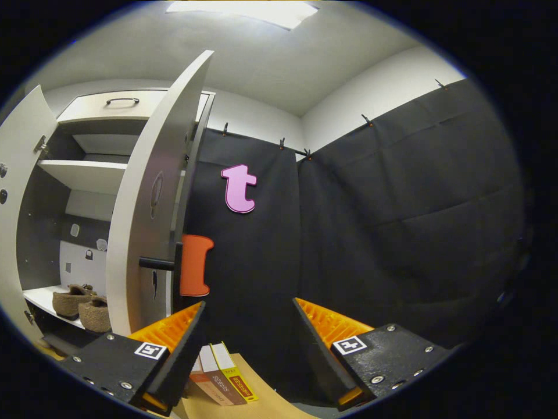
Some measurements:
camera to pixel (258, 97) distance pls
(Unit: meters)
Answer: Approximately 1.703 m
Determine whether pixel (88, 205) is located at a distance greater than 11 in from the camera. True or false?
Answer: True
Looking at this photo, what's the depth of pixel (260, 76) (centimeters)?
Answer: Approximately 141.4 cm
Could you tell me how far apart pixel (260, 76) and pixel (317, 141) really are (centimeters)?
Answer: Approximately 95.9 cm
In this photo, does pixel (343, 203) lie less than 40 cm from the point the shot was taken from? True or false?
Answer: False
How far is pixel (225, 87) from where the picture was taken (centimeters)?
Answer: Approximately 153.1 cm
